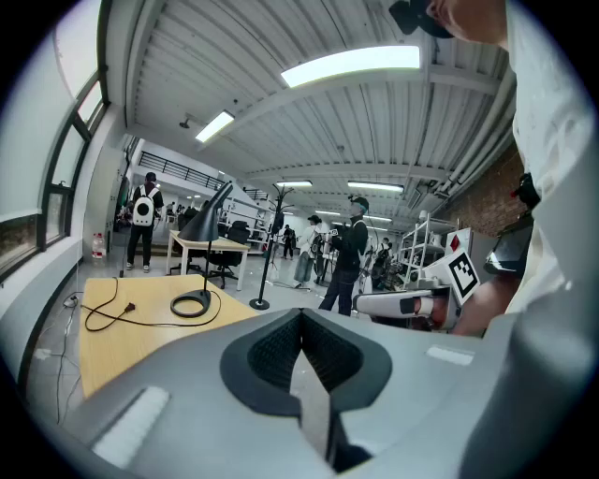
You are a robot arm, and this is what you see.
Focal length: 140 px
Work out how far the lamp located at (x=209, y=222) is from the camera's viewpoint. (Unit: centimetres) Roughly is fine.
The depth is 45 cm.
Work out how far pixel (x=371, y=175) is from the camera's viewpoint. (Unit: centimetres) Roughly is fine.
The depth is 299 cm.
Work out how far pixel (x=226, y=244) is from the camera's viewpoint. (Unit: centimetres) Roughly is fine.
The depth is 194 cm.
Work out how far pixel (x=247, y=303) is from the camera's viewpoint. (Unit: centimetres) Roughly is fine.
The depth is 187 cm.
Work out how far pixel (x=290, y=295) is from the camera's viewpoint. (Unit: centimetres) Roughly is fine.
The depth is 255 cm.
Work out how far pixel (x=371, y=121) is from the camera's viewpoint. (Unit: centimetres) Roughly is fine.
The depth is 153 cm.
